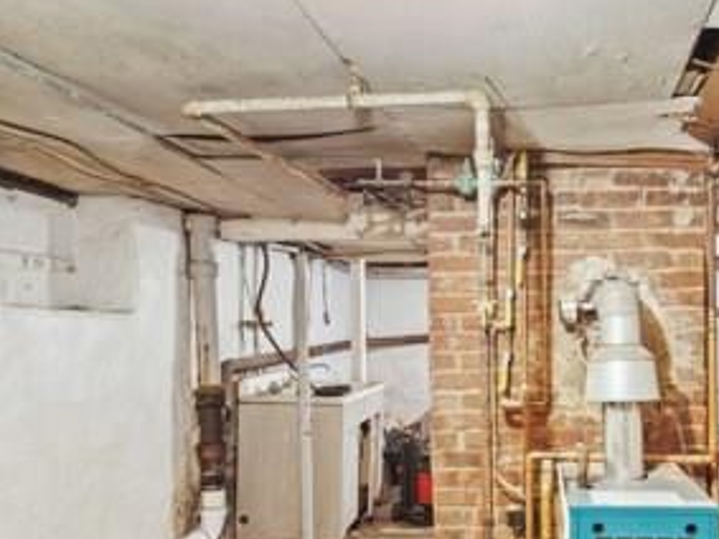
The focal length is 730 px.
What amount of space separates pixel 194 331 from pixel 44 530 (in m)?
1.32

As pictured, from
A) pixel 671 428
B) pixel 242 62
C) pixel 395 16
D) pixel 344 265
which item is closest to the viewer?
pixel 395 16

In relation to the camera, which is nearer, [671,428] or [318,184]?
[671,428]

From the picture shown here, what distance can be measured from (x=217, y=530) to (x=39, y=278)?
5.10 ft

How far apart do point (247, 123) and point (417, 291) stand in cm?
436

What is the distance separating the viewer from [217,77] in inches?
86.5

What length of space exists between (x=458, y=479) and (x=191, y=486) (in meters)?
1.90

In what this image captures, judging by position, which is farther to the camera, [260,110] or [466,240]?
[466,240]

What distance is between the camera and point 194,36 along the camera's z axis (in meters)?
1.92

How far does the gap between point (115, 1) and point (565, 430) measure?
1990 mm

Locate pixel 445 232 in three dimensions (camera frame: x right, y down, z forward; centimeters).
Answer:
(35, -14, 287)

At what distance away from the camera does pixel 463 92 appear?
7.04 ft

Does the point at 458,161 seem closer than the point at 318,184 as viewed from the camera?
Yes

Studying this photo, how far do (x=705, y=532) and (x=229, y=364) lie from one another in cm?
324

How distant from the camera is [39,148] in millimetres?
2940

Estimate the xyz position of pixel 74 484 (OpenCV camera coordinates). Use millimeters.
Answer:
(-1152, 909, 3317)

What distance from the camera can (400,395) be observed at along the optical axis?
6.75m

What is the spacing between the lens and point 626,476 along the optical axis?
6.92 ft

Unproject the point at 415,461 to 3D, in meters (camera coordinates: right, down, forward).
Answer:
(0.42, 1.40, 5.25)

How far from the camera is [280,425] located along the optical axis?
4.39 metres

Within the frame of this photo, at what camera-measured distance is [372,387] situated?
5.27 metres

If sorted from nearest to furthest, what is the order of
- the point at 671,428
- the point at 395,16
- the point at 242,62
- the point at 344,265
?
1. the point at 395,16
2. the point at 242,62
3. the point at 671,428
4. the point at 344,265

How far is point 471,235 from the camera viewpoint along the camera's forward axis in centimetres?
284
